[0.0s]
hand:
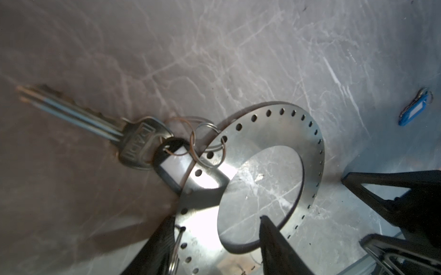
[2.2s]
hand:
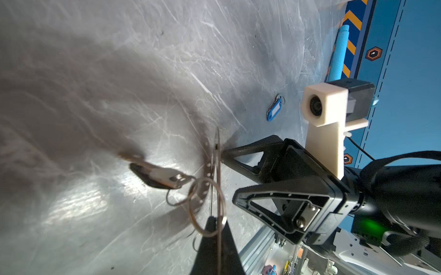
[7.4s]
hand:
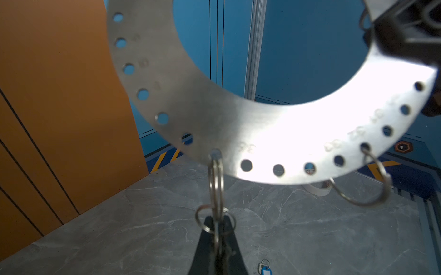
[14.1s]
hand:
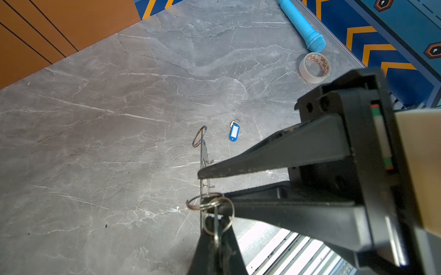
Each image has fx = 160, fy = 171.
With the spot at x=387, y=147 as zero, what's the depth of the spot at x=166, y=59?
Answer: 0.400 m
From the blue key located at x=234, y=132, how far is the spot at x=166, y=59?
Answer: 0.293 m
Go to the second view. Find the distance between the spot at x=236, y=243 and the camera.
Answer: 0.290 m
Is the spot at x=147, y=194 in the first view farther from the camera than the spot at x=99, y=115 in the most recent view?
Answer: Nope
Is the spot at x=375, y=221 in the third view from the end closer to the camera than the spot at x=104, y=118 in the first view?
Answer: Nope
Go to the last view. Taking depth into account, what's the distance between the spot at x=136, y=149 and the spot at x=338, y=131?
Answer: 0.430 m
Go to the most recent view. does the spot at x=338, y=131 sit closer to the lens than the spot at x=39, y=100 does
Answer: Yep
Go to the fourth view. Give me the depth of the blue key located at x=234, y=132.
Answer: 0.444 m
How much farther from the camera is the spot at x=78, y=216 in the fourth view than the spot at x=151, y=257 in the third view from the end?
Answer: 0.210 m
